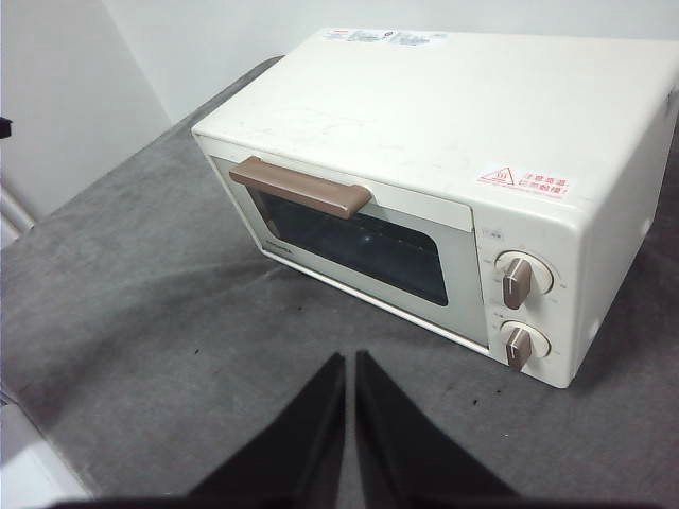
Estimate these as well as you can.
**Question:** Which sits in front relative to the camera, pixel [18, 295] or pixel [581, 216]?
**Answer:** pixel [581, 216]

**Question:** What's the camera's distance to pixel [230, 311] (centimeters)? Round it.
**Answer:** 56 cm

**Question:** which of pixel [102, 422] and the small red warning sticker located at [522, 178] does the camera see from farther away
**Answer:** pixel [102, 422]

